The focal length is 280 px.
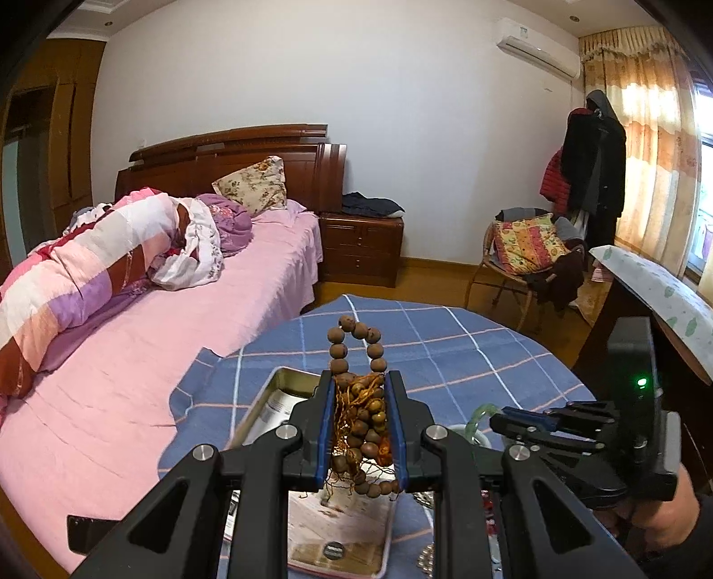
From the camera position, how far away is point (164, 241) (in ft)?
2.644

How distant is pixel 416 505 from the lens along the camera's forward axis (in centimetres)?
20.1

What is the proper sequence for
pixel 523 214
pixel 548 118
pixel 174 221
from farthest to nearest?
pixel 548 118, pixel 523 214, pixel 174 221

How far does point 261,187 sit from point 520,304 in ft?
5.384

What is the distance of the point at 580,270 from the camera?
108.5 centimetres

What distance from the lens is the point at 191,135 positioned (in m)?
1.706

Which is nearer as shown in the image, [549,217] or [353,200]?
[549,217]

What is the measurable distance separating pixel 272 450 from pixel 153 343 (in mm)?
698

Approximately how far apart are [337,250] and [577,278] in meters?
1.446

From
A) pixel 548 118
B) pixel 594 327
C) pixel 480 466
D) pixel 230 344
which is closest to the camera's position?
pixel 480 466

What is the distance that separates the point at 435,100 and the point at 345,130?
2.354ft

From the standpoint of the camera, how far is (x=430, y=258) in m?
2.262

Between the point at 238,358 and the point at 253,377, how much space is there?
45 mm

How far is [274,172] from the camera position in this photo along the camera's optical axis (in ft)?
5.314

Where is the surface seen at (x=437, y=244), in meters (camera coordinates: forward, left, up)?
(2.206, -0.668, 0.380)

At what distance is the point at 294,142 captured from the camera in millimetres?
1699

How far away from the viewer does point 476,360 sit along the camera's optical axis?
0.393 meters

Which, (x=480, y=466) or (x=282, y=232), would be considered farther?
(x=282, y=232)

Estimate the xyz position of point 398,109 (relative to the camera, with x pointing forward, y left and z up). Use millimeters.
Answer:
(1705, -298, 1328)

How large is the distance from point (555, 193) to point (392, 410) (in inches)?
86.84

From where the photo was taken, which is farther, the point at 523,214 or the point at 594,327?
the point at 523,214

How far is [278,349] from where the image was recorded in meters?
0.379

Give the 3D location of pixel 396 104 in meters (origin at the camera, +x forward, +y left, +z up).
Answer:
(1.686, -0.285, 1.363)
